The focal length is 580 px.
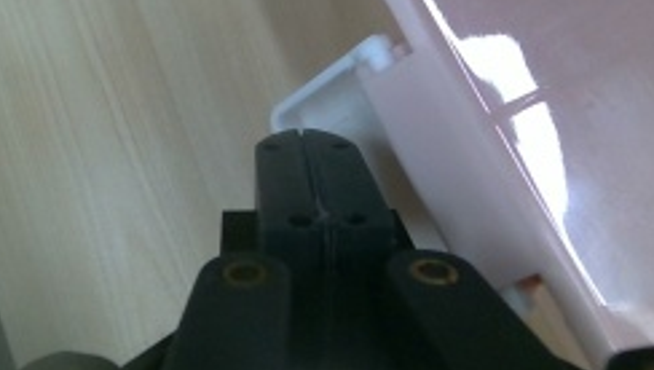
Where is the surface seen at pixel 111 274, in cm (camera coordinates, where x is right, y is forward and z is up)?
(-8.6, 22.5, -3.6)

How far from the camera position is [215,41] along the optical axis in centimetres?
21.2

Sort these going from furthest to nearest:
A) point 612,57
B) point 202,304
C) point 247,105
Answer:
1. point 247,105
2. point 612,57
3. point 202,304

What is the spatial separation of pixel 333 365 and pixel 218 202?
0.447 ft

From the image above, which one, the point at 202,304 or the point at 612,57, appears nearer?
the point at 202,304

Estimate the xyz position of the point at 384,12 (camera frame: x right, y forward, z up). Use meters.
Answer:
(0.019, 0.200, 0.059)

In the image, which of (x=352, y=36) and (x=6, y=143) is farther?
(x=6, y=143)

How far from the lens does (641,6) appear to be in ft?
0.619

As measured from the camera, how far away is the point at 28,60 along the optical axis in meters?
0.225

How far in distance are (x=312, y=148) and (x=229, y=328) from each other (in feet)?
0.205

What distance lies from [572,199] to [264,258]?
0.483 feet

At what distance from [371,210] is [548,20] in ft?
0.441

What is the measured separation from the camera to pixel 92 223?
0.738 ft

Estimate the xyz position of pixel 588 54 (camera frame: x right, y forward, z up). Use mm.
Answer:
(81, 192, 41)

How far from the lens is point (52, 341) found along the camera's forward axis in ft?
0.758

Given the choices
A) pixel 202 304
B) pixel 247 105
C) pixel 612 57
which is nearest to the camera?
pixel 202 304

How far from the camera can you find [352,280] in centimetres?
8.6

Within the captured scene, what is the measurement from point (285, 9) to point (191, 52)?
39 millimetres

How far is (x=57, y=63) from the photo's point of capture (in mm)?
223

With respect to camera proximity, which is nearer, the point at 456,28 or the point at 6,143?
the point at 456,28

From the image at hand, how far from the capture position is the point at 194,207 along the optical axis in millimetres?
218

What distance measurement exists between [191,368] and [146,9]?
7.41 inches

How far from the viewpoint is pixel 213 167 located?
0.216 m
